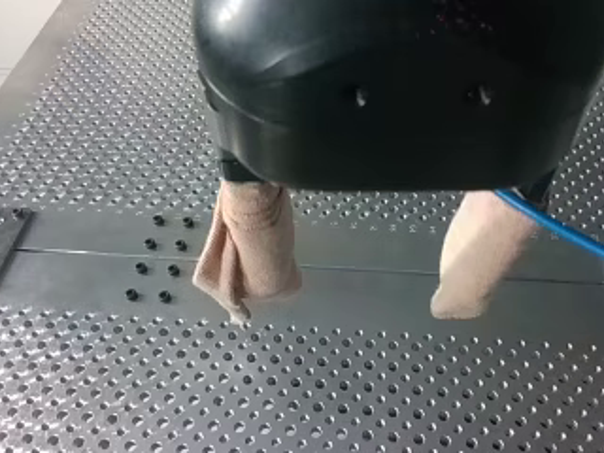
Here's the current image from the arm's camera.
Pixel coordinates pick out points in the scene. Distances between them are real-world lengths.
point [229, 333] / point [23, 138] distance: 37 centimeters
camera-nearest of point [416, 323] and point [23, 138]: Point [416, 323]
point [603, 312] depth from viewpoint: 50 centimeters
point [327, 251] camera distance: 56 centimeters
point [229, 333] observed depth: 51 centimeters
